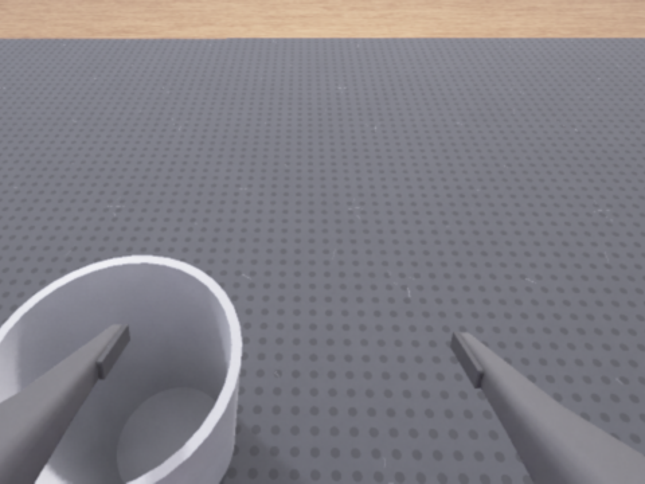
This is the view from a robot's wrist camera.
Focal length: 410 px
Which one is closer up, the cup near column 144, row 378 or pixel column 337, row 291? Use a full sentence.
Measured from the camera, the closer of the cup near column 144, row 378 and pixel column 337, row 291 is the cup near column 144, row 378.
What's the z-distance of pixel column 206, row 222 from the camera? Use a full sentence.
The z-distance from the camera to pixel column 206, row 222 is 11.2 in.
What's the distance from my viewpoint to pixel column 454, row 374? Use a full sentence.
Pixel column 454, row 374 sits 8.7 in from the camera.
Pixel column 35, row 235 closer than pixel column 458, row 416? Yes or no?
No
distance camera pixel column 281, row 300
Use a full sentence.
Seen from the camera, pixel column 281, row 300 lies at a depth of 9.6 in.
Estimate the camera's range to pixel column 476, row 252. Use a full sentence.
The range from the camera to pixel column 476, row 252 is 11.0 in.
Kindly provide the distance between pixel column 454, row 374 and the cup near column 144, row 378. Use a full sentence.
Taking depth into account, pixel column 454, row 374 and the cup near column 144, row 378 are 6.2 in apart.
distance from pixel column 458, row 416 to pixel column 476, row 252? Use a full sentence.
distance from pixel column 458, row 416 to pixel column 476, row 252 is roughly 4.4 in
